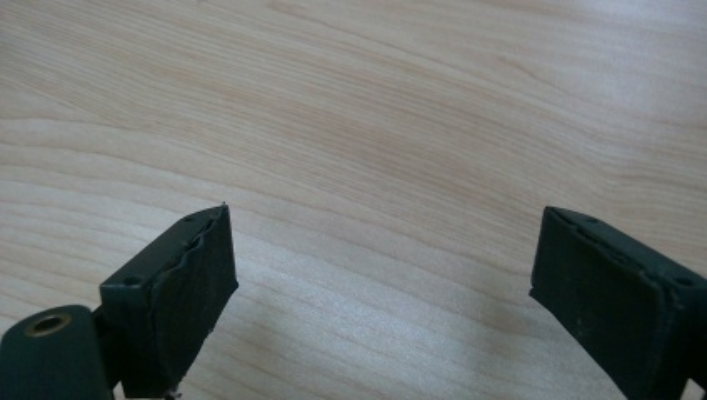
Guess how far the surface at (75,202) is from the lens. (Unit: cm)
13 cm.

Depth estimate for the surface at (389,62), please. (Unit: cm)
16 cm.

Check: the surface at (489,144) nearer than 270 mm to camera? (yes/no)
Yes.

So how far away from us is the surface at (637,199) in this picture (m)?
0.13 m.

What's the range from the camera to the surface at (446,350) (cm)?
11 cm.

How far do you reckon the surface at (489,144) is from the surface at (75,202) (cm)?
16 cm.

